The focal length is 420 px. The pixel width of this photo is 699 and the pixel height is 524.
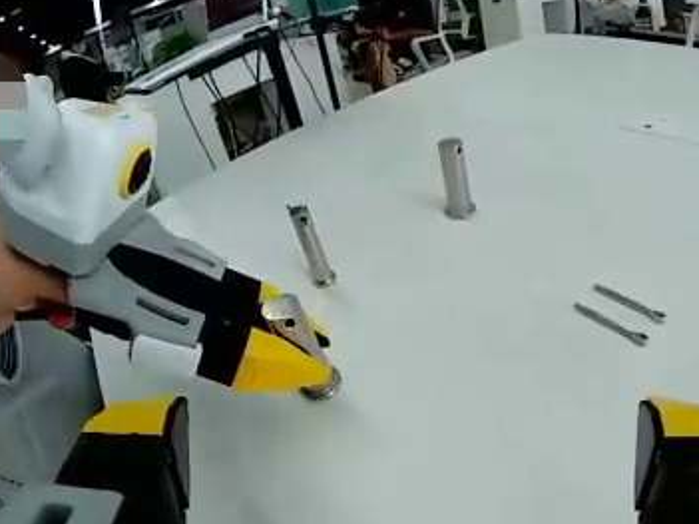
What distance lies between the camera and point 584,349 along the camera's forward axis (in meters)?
0.202

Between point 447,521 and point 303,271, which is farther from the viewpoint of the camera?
point 303,271

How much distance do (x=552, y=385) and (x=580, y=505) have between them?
0.224 ft

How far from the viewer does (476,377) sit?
21.3 cm

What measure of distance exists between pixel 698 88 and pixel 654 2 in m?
3.874

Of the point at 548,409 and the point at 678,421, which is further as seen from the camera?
the point at 548,409

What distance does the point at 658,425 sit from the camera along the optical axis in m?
0.077

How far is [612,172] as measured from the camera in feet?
1.077

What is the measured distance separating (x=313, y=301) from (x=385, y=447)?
5.16 inches

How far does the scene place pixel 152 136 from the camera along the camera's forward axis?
6.69 inches

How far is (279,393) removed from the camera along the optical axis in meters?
0.240

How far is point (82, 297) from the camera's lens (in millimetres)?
154

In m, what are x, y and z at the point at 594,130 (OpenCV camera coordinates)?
(0.278, -0.146, 0.406)

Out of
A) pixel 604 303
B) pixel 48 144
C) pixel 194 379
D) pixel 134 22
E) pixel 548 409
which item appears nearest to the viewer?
pixel 48 144

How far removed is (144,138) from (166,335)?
85 millimetres

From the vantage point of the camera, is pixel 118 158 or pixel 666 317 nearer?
pixel 118 158

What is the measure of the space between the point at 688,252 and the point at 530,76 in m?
0.509

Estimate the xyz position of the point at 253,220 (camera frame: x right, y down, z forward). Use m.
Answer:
(-0.100, -0.042, 0.430)

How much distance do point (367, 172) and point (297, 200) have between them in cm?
8.2

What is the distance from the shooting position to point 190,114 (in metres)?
1.827

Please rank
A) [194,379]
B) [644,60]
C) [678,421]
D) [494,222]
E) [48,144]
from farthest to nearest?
[644,60]
[494,222]
[194,379]
[48,144]
[678,421]

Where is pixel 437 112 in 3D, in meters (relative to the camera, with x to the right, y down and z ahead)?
(0.123, -0.212, 0.564)

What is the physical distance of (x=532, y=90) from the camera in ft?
1.827
